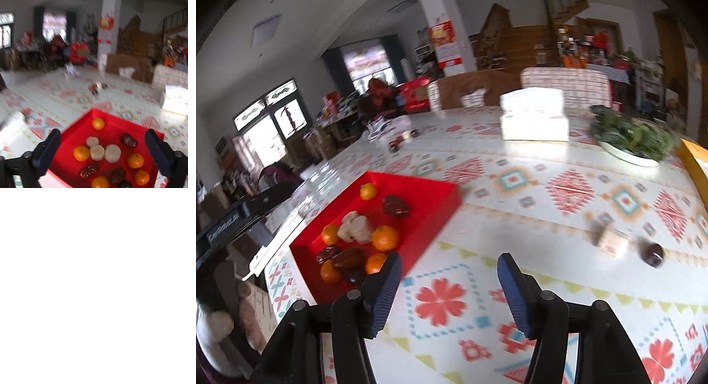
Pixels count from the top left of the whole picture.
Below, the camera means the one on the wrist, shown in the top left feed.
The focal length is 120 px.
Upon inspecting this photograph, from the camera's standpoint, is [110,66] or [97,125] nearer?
[97,125]

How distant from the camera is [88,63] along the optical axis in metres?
2.690

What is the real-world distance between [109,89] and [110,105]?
0.155 meters

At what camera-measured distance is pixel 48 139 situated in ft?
0.286

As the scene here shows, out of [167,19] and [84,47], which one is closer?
[84,47]

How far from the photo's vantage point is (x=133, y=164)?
193mm

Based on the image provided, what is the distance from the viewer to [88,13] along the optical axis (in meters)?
5.175

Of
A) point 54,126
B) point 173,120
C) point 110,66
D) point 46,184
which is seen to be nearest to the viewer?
point 46,184

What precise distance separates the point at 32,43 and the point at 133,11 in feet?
13.594

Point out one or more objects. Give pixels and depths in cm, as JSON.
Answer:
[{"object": "tray", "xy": [124, 128], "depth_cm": 31.8}, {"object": "patterned bench", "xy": [59, 101], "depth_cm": 44.8}]

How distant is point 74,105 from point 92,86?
0.174 metres

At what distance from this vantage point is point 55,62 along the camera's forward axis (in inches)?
129.73

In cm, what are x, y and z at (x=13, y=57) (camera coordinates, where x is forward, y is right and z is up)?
(323.1, -293.4, 132.0)

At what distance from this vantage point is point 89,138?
264mm

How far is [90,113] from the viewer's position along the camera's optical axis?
355 mm

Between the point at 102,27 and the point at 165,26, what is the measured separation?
8.985 feet

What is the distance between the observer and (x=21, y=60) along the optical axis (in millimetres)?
3442

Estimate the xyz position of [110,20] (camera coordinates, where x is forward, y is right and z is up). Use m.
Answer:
(2.228, 0.354, 1.684)
